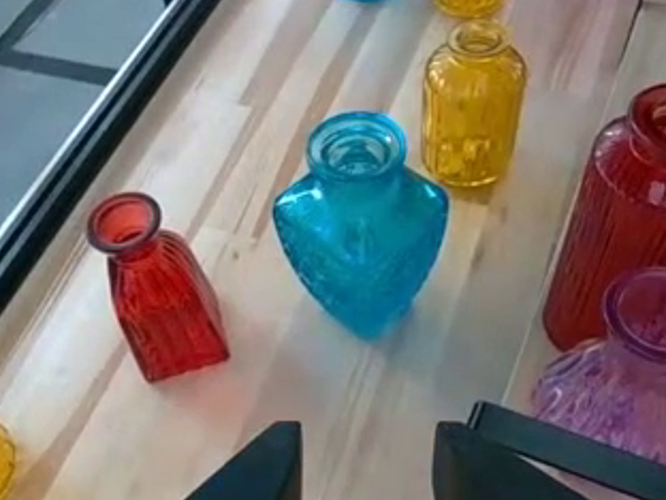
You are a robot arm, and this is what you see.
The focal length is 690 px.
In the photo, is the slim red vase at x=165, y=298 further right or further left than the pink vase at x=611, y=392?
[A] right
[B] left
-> B
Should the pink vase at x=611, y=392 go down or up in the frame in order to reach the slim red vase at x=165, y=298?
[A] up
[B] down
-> A
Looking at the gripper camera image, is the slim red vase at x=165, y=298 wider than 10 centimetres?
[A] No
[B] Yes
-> A
